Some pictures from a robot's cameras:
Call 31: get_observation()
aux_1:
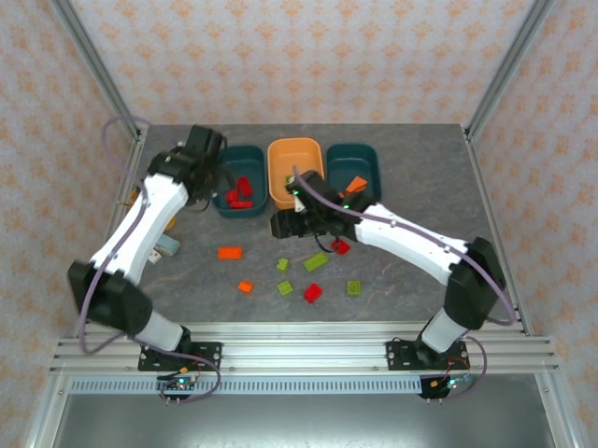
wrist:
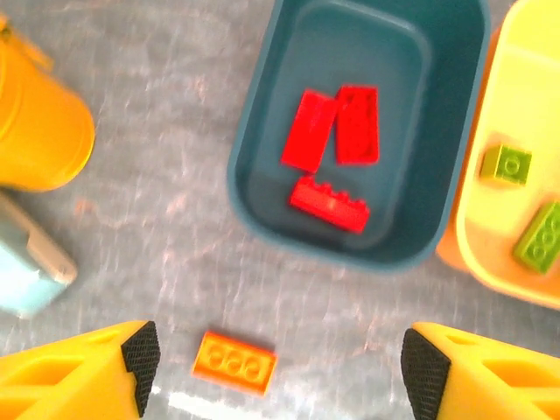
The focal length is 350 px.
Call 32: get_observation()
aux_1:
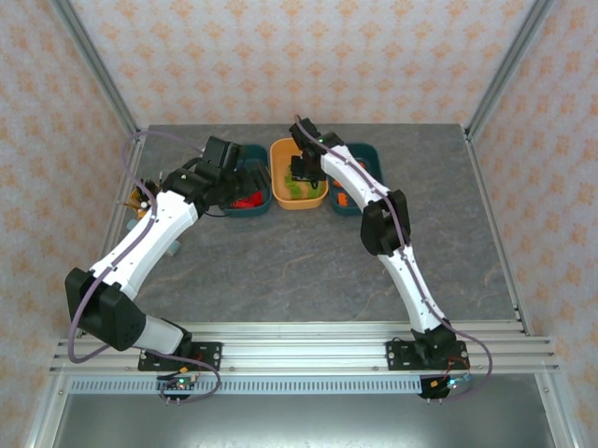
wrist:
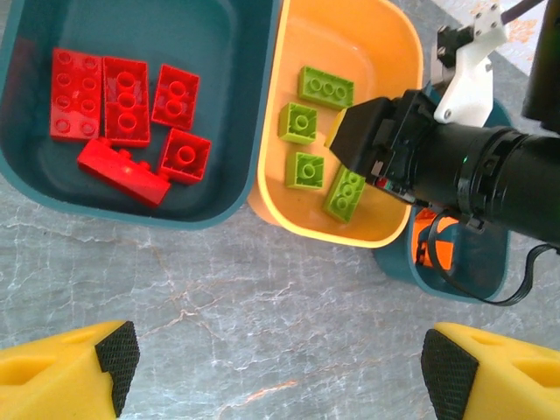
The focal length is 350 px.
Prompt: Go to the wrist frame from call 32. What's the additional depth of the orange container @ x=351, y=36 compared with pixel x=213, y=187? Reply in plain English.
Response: Depth difference is 0.070 m.

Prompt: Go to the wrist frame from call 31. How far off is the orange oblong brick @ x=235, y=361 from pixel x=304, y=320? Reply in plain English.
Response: I get 0.067 m.

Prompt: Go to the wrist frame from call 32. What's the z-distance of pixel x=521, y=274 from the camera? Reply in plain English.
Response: The camera is 0.523 m from pixel x=521, y=274.

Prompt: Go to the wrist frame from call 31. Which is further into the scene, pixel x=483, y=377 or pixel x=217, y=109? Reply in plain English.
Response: Pixel x=217, y=109 is the more distant one.

